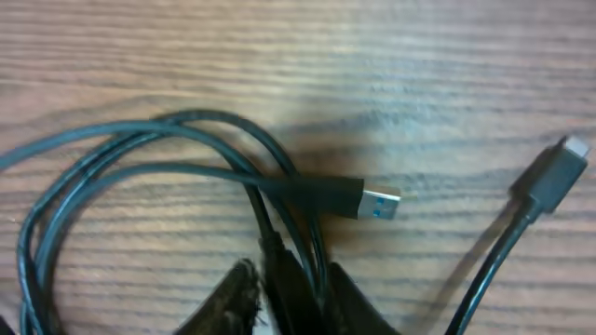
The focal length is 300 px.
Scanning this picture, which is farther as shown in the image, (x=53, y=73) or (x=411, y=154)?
(x=53, y=73)

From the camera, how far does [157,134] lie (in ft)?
0.431

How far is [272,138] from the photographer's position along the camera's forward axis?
0.125m

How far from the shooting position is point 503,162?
11.3cm

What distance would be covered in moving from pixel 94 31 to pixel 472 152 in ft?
0.558

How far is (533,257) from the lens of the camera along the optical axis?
0.367 ft

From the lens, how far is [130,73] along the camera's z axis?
0.134m

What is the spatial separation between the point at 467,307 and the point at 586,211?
5.5 cm

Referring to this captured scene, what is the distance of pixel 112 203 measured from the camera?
0.136m

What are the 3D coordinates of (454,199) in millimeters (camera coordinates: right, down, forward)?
(61, 13, 115)

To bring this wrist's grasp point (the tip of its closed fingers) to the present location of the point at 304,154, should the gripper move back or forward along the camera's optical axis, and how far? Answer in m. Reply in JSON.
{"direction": "forward", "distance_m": 0.029}

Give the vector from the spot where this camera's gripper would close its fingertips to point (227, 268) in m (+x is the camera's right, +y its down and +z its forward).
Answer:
(-0.029, 0.009, 0.034)

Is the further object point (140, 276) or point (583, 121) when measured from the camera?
point (140, 276)

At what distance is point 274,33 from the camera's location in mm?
125

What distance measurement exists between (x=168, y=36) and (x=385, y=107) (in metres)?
0.098

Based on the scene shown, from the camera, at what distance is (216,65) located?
12.8 cm

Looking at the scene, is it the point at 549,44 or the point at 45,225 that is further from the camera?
the point at 45,225

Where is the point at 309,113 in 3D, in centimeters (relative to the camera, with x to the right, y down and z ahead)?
(0.6, -2.2, 12.3)

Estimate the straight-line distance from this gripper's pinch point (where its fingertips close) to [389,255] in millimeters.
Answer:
45

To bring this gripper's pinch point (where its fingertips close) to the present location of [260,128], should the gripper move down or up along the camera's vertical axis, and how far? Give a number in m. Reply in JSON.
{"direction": "up", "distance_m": 0.050}

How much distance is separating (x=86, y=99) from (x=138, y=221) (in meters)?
0.061

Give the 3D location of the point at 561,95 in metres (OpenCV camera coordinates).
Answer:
(0.098, -0.026, 0.110)

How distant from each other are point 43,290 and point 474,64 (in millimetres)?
211

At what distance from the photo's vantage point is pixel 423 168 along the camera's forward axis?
0.117m

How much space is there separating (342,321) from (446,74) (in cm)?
9.7
